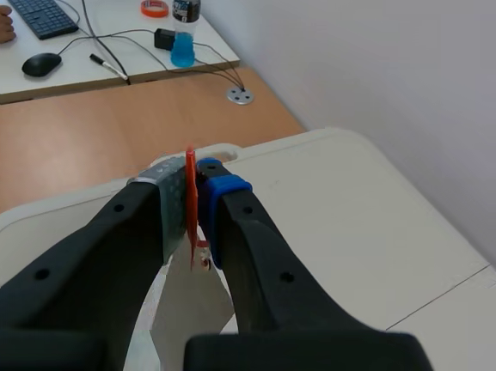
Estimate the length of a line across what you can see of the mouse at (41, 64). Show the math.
Physical size: about 5.5 cm
Opposite edges: (33, 56), (49, 71)
Apparent size = sqrt((49 - 33)^2 + (71 - 56)^2) = 22 px
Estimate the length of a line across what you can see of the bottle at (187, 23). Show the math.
Physical size: about 5.7 cm
Opposite edges: (173, 22), (196, 24)
Apparent size = sqrt((196 - 173)^2 + (24 - 22)^2) = 23 px
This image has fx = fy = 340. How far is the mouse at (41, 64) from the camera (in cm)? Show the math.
Depth = focal length * physical size / apparent size = 340 * 5.5 / 22 = 85.0 cm
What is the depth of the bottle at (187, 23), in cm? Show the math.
Depth = focal length * physical size / apparent size = 340 * 5.7 / 23 = 84.3 cm
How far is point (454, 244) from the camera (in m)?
0.42
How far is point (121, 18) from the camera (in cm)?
106.1
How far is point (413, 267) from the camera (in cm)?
38.8
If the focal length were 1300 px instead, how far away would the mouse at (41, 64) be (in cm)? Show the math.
Depth = focal length * physical size / apparent size = 1300 * 5.5 / 22 = 325.0 cm
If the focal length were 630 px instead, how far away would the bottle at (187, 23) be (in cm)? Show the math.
Depth = focal length * physical size / apparent size = 630 * 5.7 / 23 = 156.1 cm
